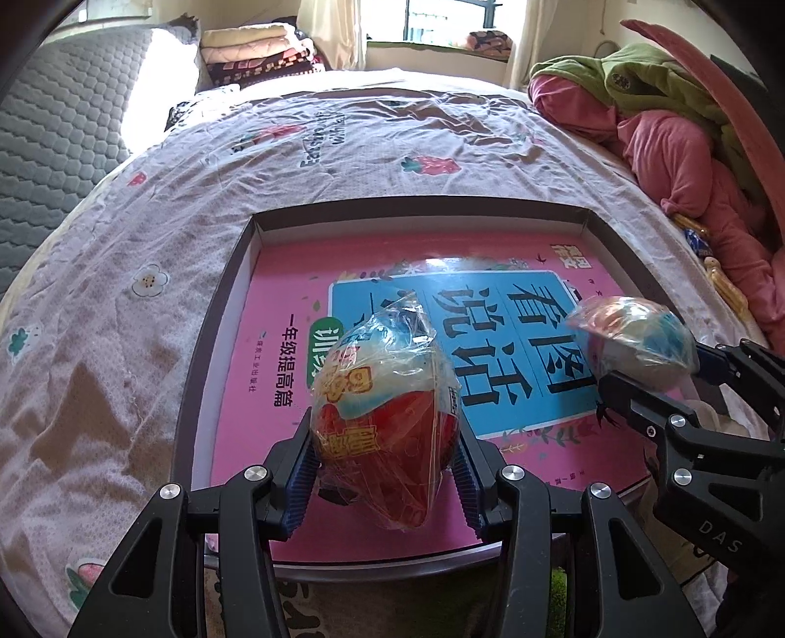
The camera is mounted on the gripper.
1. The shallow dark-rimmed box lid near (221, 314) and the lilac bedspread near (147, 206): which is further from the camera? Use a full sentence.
Between the lilac bedspread near (147, 206) and the shallow dark-rimmed box lid near (221, 314), the one that lies farther from the camera is the lilac bedspread.
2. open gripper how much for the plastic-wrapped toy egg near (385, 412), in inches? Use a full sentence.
To fit around the plastic-wrapped toy egg near (385, 412), the fingers should spread 1.7 inches.
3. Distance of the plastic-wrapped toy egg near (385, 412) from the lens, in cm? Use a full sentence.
From the viewpoint of this photo, the plastic-wrapped toy egg near (385, 412) is 7.9 centimetres away.
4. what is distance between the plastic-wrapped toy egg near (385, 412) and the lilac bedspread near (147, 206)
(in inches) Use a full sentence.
The lilac bedspread near (147, 206) lies at a distance from the plastic-wrapped toy egg near (385, 412) of about 15.0 inches.
